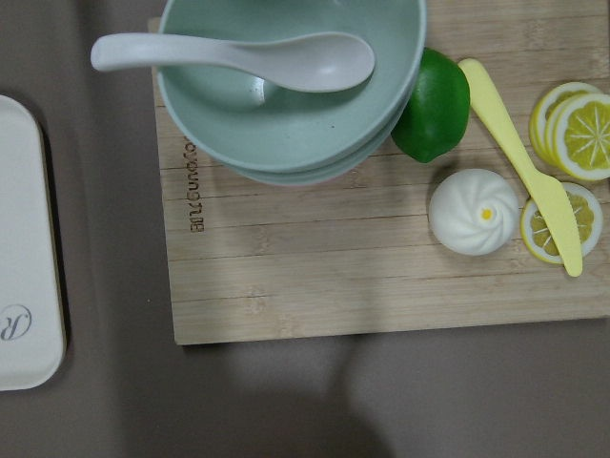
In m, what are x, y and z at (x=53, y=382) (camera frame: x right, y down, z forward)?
(-0.200, 0.123, 0.348)

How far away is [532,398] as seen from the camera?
0.346 meters

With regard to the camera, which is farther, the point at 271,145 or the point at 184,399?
the point at 184,399

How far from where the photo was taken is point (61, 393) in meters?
0.349

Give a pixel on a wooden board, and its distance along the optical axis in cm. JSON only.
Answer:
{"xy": [333, 276], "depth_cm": 32.6}

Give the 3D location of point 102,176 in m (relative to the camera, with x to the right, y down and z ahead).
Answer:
(-0.156, -0.040, 0.338)

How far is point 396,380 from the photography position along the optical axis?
0.347 metres

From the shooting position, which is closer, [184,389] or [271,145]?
[271,145]

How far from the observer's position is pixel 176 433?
350 mm

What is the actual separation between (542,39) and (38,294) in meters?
0.424

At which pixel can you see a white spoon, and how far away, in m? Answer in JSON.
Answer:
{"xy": [237, 55], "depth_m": 0.229}

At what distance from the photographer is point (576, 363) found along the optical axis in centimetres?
34.4

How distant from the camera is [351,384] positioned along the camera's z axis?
13.66 inches

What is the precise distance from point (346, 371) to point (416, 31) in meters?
0.250

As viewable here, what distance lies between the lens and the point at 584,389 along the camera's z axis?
1.133ft

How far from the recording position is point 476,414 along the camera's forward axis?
348 mm

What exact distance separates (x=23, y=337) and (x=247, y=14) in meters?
0.296

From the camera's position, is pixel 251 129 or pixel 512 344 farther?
pixel 512 344

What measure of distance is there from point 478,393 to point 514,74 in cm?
24.3
